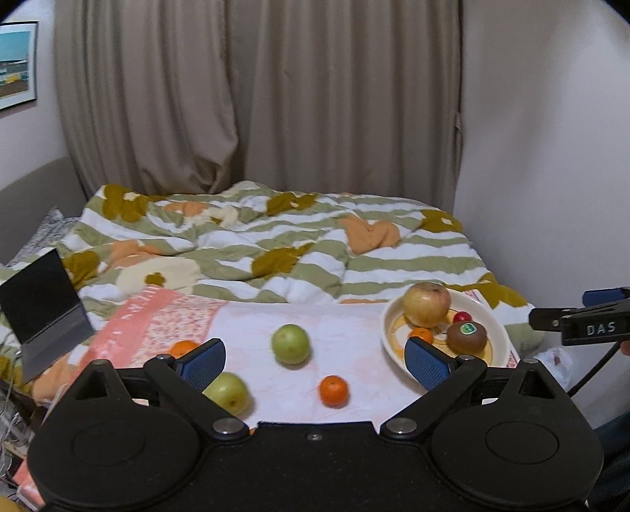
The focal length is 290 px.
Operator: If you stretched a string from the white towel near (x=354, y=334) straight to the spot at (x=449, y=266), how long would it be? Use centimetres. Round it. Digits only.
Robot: 60
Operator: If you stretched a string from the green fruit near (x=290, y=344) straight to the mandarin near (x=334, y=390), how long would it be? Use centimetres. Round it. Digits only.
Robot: 8
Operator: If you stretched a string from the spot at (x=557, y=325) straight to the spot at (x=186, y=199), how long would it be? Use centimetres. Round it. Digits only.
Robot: 146
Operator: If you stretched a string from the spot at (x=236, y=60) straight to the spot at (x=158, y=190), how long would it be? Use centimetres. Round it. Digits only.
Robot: 78
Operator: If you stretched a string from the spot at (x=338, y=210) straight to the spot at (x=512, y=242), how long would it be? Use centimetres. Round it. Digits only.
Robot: 71
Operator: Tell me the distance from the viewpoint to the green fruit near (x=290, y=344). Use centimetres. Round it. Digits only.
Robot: 36
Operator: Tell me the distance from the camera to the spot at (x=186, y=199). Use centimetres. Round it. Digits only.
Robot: 131
